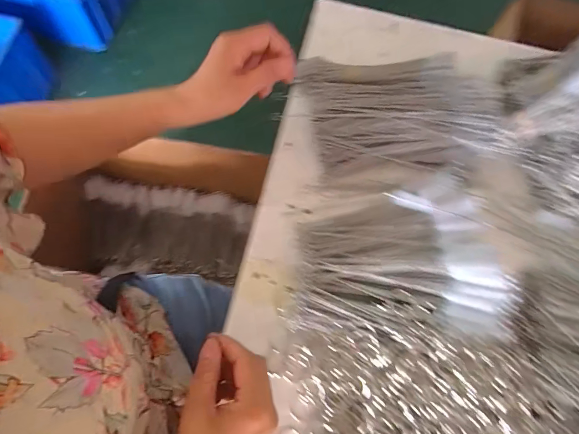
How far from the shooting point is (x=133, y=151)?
828 millimetres

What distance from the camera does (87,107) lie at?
356 millimetres

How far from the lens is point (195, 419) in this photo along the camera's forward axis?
26.6 centimetres

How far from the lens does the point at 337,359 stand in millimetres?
360

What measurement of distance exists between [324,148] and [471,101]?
195mm

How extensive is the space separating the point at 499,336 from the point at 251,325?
0.810 ft

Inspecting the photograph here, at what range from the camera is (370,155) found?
0.43 m

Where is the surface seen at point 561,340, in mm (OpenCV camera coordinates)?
(273, 125, 360)

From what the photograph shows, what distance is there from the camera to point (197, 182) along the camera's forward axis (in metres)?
0.93

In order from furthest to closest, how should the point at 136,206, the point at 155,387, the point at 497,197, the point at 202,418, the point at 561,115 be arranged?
the point at 136,206 > the point at 497,197 > the point at 561,115 > the point at 155,387 > the point at 202,418

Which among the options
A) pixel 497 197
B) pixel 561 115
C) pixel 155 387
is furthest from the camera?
pixel 497 197

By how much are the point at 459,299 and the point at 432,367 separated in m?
0.07

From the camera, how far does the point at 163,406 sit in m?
0.35

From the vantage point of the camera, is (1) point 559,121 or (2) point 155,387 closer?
(2) point 155,387

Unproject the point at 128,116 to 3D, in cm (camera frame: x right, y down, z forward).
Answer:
(-16.5, -10.3, 36.6)

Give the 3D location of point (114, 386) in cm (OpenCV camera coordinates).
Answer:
(-12.0, 11.7, 24.6)

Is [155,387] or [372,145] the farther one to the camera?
[372,145]

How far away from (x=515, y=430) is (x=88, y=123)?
0.50 m

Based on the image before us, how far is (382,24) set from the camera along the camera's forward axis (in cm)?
53.6

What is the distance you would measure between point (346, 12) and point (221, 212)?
0.58 meters

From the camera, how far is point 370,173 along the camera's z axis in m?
0.44

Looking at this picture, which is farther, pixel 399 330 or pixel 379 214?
pixel 379 214

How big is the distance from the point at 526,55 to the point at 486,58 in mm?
55
